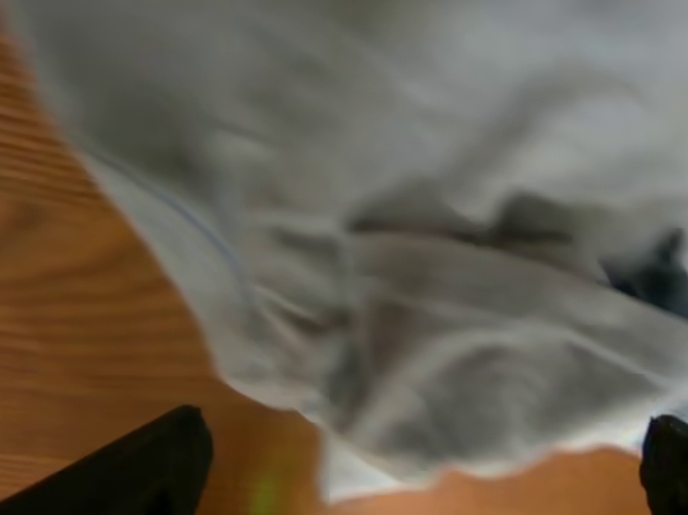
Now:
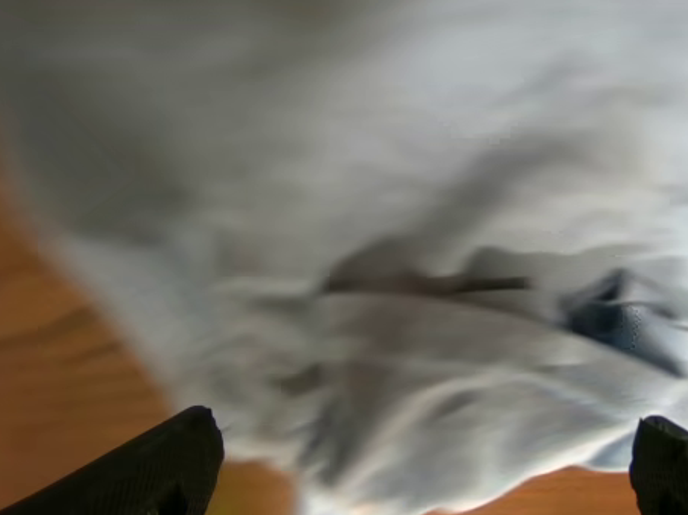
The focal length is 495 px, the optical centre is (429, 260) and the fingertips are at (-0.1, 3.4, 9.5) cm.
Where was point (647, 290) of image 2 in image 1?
out of view
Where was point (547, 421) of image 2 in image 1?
[583, 385]
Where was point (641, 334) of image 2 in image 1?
out of view
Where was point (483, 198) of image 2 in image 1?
[517, 135]
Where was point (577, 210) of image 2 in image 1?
[623, 153]
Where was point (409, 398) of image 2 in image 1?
[431, 346]
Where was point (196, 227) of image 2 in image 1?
[221, 155]
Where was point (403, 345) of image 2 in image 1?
[426, 290]
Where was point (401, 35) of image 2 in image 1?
out of view
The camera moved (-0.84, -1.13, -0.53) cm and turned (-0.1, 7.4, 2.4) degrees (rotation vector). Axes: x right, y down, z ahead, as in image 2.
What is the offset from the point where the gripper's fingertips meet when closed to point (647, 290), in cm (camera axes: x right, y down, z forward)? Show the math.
Match in image 1: out of view, so can't triangulate
Depth: about 15.0 cm
Right of the camera = (x - centre x) * depth / focal length = (647 - 429) * 15.0 / 495 = 6.6 cm
Down from the camera = (y - centre y) * depth / focal length = (290 - 260) * 15.0 / 495 = 0.9 cm
Offset = (right, down, depth) - fingertips = (6.6, 0.9, 15.0) - (-0.1, 3.4, 9.5) = (6.7, -2.5, 5.5) cm
Between the fingers? no
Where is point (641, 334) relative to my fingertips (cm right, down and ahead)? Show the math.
Match in image 1: out of view, so can't triangulate
Depth: about 15.5 cm
Right of the camera = (x - centre x) * depth / focal length = (641 - 429) * 15.5 / 495 = 6.6 cm
Down from the camera = (y - centre y) * depth / focal length = (334 - 260) * 15.5 / 495 = 2.3 cm
Offset = (right, down, depth) - fingertips = (6.6, 2.3, 15.5) - (-0.1, 3.4, 9.5) = (6.7, -1.1, 6.0) cm
Between the fingers? no
